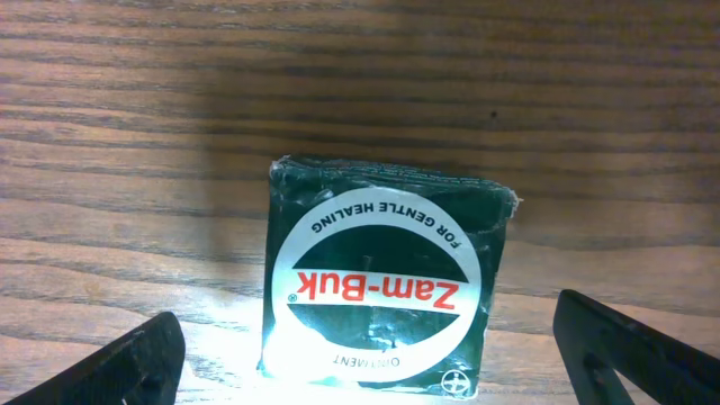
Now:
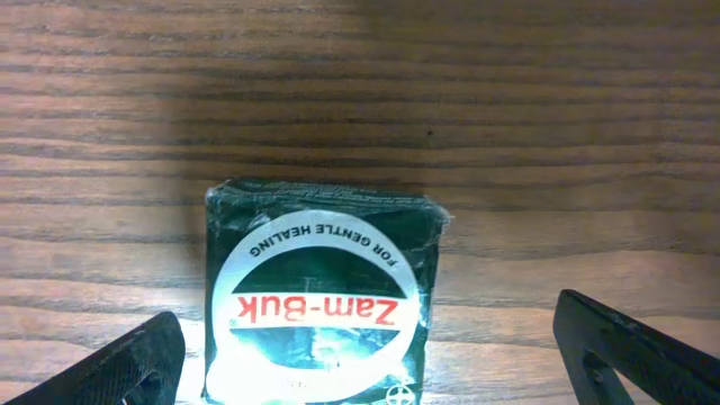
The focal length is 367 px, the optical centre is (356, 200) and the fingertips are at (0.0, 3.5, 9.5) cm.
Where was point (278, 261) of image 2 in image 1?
[339, 238]
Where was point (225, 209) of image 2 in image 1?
[290, 183]
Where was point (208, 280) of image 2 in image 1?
[269, 254]
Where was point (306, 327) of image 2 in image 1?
[364, 307]
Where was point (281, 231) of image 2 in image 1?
[344, 207]
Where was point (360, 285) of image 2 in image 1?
[421, 266]
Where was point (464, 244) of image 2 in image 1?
[522, 231]
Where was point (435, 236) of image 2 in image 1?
[504, 219]
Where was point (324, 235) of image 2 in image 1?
[387, 214]
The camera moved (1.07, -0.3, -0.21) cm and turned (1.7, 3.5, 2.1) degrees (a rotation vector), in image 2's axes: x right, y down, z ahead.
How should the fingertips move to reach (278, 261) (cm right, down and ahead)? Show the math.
Match in image 1: (339, 238)
Lens distortion: small
Corrected for the turn = (339, 238) rotated by (-1.7, -3.5, -2.1) degrees = (318, 250)
Shift in x = 318 - 278 = 40 px
Pixels from centre = 318 - 356 = -38 px
Depth = (focal length * move right - pixels from centre * move ahead) / shift = (367 * 1.07 - (-38) * (-0.21)) / 40 = (392.69 - 7.98) / 40 = 384.71 / 40 = 9.6 cm
Right of the camera = (x - centre x) * depth / focal length = (278 - 356) * 9.6 / 367 = -2.0 cm
Down from the camera = (y - centre y) * depth / focal length = (261 - 200) * 9.6 / 367 = 1.6 cm
Offset = (right, down, depth) - fingertips = (-2.0, 1.6, 9.6) - (0.0, 3.5, 9.5) = (-2.0, -1.9, 0.1) cm
Is that point where the fingertips would close? maybe
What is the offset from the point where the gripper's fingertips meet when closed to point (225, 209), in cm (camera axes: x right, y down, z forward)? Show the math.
Match in image 1: (290, 183)
Lens distortion: small
Corrected for the turn = (290, 183) rotated by (-1.7, -3.5, -2.1) degrees = (266, 197)
Shift in x = 266 - 225 = 41 px
Pixels from centre = 266 - 356 = -90 px
Depth = (focal length * move right - pixels from centre * move ahead) / shift = (367 * 1.07 - (-90) * (-0.21)) / 41 = (392.69 - 18.9) / 41 = 373.79 / 41 = 9.1 cm
Right of the camera = (x - centre x) * depth / focal length = (225 - 356) * 9.1 / 367 = -3.2 cm
Down from the camera = (y - centre y) * depth / focal length = (209 - 200) * 9.1 / 367 = 0.2 cm
Offset = (right, down, depth) - fingertips = (-3.2, 0.2, 9.1) - (0.0, 3.5, 9.5) = (-3.2, -3.3, -0.4) cm
Is that point where the fingertips would close? no
